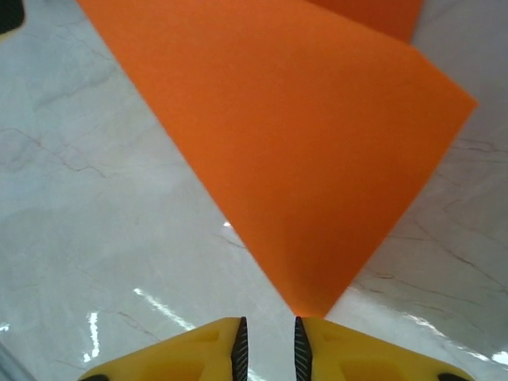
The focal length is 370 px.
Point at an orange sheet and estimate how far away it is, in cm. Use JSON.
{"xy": [312, 121], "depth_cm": 11.1}
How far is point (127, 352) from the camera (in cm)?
17.9
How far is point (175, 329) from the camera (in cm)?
15.9
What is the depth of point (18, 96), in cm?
19.1
